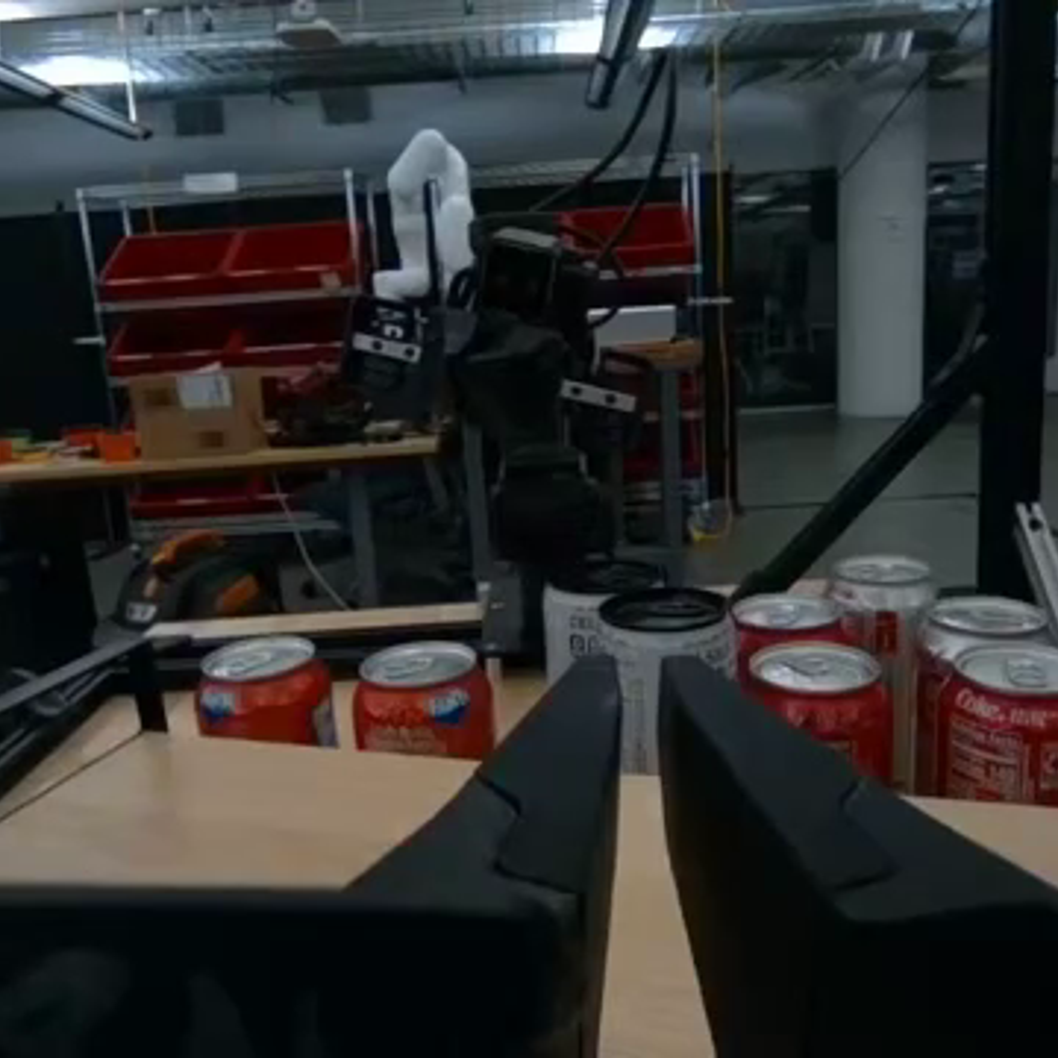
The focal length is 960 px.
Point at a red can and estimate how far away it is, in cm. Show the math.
Location: (424, 692)
Edge pixels: (357, 692), (492, 703)
Size in pixels = sqrt((492 - 357)**2 + (703 - 692)**2) = 135 px
Physical size ~ 6.2 cm
Distance from the camera = focal length * physical size / size in pixels = 960 * 6.2 / 135 = 44.1 cm
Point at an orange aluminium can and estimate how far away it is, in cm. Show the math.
Location: (263, 703)
Edge pixels: (201, 690), (330, 690)
Size in pixels = 330 - 201 = 129 px
Physical size ~ 6.2 cm
Distance from the camera = focal length * physical size / size in pixels = 960 * 6.2 / 129 = 46.1 cm
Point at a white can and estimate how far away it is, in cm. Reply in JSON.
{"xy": [665, 621], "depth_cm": 38.8}
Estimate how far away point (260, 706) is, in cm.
45.3
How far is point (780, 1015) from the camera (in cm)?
6.8
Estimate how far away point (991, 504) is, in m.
0.755
